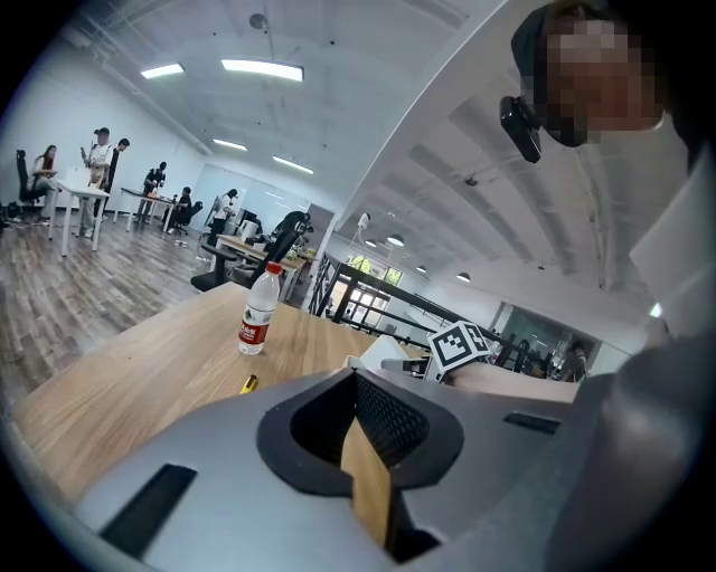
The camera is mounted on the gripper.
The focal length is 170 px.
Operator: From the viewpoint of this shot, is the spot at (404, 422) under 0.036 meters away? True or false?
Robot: False
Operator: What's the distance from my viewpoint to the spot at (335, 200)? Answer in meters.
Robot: 5.211 meters
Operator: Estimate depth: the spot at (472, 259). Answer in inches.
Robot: 211.5 inches
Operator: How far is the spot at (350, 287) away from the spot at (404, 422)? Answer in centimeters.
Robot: 122.5 centimeters
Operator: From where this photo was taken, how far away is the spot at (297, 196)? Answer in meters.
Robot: 4.786 meters
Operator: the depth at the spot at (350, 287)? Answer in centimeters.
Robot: 128.2 centimeters
